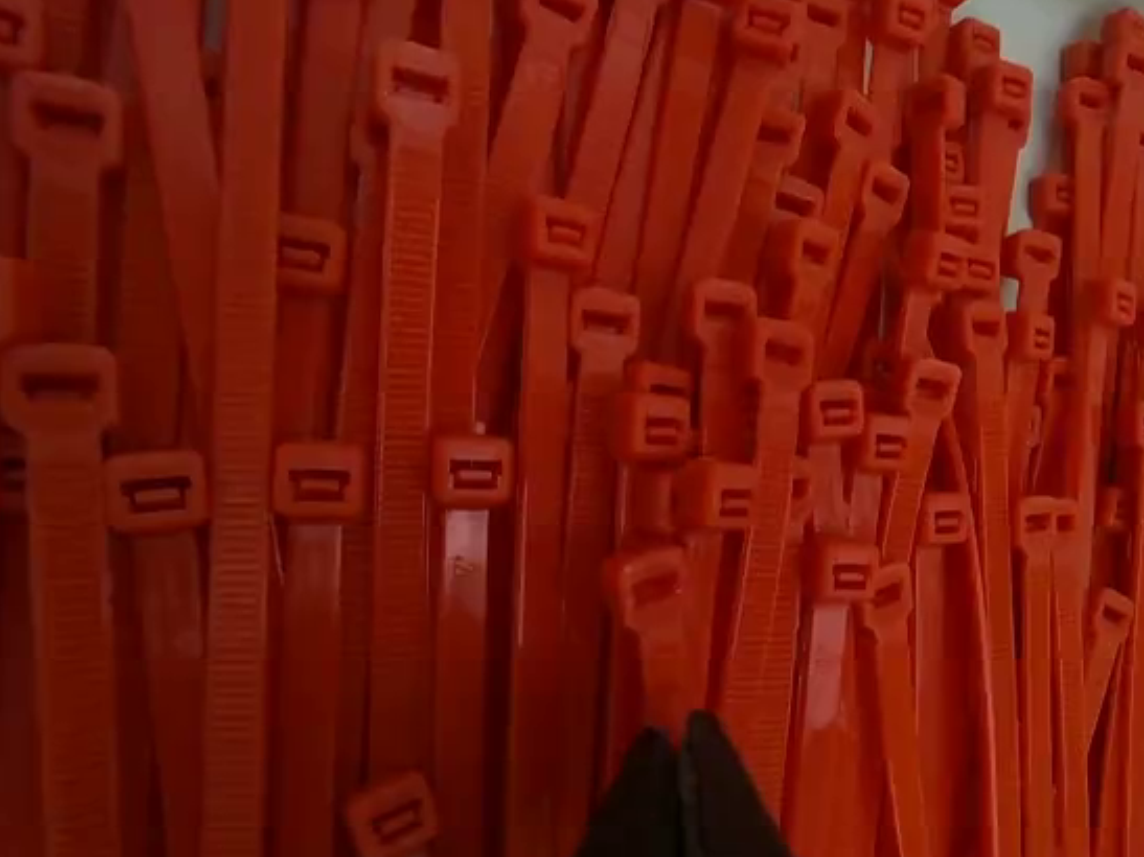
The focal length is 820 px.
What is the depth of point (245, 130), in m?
0.088
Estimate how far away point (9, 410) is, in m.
0.077
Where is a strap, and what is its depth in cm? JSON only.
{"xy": [63, 118], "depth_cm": 8.2}
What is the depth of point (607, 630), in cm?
10.2
